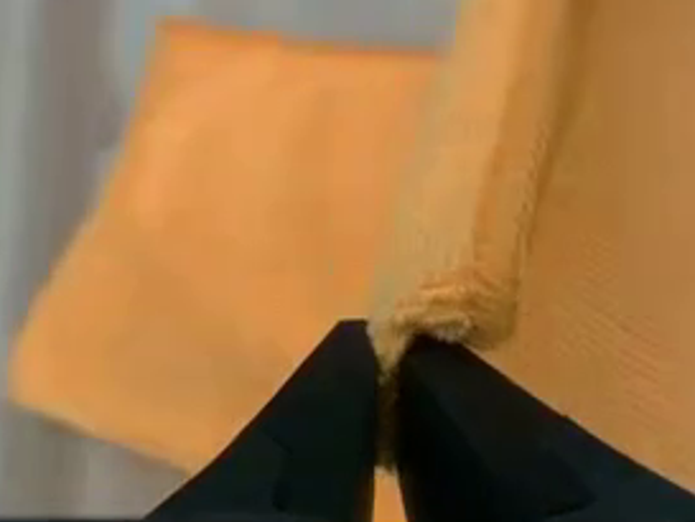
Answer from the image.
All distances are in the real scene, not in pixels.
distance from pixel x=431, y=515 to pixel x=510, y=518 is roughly 0.024 m
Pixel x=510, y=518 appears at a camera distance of 0.063 m.
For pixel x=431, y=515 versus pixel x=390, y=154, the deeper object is pixel x=390, y=154.
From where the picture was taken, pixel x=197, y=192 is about 0.278 m away.
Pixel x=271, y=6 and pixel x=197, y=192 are 0.084 m apart.
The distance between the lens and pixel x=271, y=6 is 0.311 m.
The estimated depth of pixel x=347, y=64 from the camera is 0.283 m.
